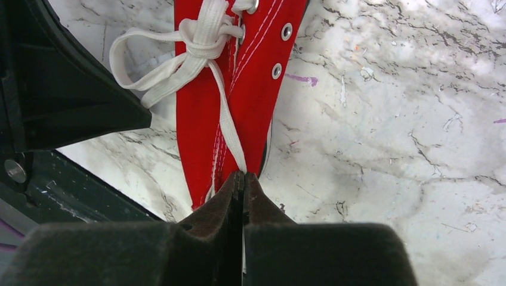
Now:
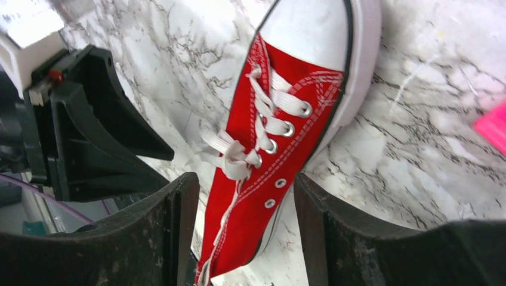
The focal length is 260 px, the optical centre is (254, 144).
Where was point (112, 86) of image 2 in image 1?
out of view
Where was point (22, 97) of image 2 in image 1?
out of view
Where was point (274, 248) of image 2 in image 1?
[275, 161]
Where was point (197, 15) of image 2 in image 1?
out of view
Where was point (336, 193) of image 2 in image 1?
[342, 50]
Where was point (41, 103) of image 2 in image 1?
out of view
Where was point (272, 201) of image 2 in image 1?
[279, 67]
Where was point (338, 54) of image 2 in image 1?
out of view
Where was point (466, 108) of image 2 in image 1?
out of view
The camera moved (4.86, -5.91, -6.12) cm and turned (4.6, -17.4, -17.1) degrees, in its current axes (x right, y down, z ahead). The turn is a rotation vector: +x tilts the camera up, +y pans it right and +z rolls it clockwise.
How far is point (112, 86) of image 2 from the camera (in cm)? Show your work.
Match in image 1: out of view, so can't triangulate
Depth ≈ 22.2 cm
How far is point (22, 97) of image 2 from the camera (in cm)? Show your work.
Match in image 1: out of view, so can't triangulate
Depth ≈ 16.2 cm
